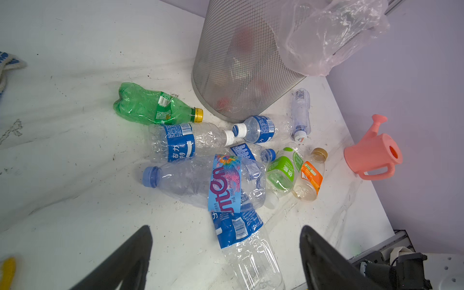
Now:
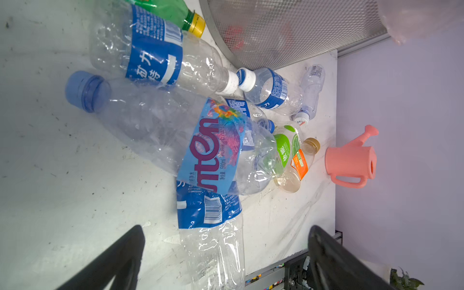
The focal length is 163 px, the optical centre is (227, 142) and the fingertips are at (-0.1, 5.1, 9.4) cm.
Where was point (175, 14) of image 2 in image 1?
[185, 115]
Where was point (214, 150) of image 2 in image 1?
[225, 186]
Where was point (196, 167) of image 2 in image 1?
[217, 199]
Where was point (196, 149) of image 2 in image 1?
[214, 189]
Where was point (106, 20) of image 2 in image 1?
[155, 139]
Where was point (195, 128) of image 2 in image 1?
[211, 177]
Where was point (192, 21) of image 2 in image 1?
[195, 113]
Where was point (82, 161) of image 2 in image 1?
[155, 217]
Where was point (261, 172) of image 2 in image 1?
[257, 190]
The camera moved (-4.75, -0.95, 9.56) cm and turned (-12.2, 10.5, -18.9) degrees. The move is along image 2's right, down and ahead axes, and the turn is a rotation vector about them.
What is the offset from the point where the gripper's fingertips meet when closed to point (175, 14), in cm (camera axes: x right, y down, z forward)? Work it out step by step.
Same point in image 1: (185, 115)
Lens distortion: small, but non-square pixels can throw off triangulation
Estimated depth ≈ 18.9 cm
Right of the camera ≈ -6.0 cm
Down from the camera ≈ -13.9 cm
Offset = (right, down, depth) − fingertips = (-6.0, -13.9, 18.9) − (-0.1, 5.1, 9.4) = (-5.9, -19.0, 9.5) cm
Between the fingers? no
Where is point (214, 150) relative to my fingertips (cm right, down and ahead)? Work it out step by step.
Same point in image 1: (225, 186)
Lens distortion: small
With the camera's turn undone = (225, 186) rotated by (12.2, -10.5, 18.9) degrees = (187, 144)
Parallax in x = 187 − 214 = -27 px
Pixels from centre = 187 − 227 = -40 px
Depth = (focal length × move right − pixels from centre × move ahead) ÷ parallax = (163 × (-4.75) − (-40) × 9.56) ÷ (-27) = (-774.25 − (-382.4)) ÷ (-27) = -391.85 ÷ (-27) = 14.5 cm
Right of the camera = (x − centre x) × depth ÷ focal length = (214 − 227) × 14.5 ÷ 163 = -1.2 cm
Down from the camera = (y − centre y) × depth ÷ focal length = (150 − 142) × 14.5 ÷ 163 = 0.7 cm
Offset = (right, down, depth) − fingertips = (-1.2, 0.7, 14.5) − (-0.1, 5.1, 9.4) = (-1.1, -4.4, 5.1) cm
Between the fingers? no
